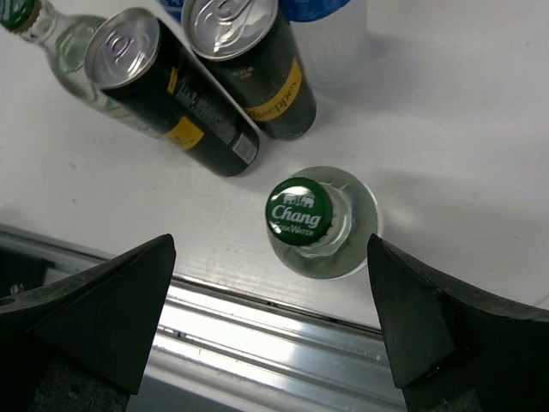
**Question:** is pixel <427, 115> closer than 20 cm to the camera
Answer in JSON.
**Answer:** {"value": false}

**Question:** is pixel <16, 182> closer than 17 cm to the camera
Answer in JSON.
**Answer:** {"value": false}

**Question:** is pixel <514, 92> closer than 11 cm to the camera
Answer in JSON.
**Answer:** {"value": false}

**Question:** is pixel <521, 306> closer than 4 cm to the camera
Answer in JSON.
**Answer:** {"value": false}

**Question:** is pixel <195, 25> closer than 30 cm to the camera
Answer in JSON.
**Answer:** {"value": true}

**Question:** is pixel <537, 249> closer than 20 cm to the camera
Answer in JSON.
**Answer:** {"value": false}

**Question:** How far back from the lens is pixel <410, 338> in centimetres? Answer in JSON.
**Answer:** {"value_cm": 9.9}

